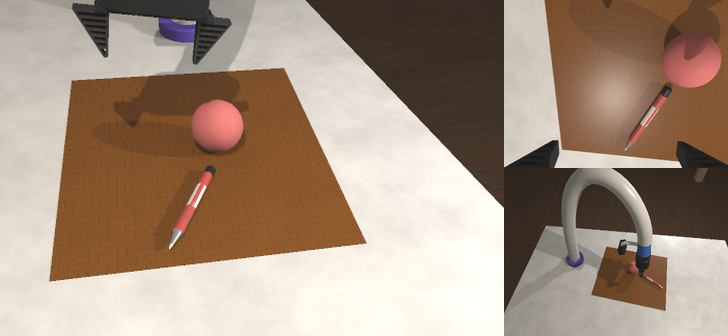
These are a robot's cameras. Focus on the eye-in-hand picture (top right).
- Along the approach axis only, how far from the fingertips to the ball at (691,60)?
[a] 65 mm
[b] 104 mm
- [a]
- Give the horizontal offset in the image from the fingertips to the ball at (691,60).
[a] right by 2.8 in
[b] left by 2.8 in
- [a]
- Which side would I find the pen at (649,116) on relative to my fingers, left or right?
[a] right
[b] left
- [a]
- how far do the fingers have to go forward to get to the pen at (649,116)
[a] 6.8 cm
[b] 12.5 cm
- [b]
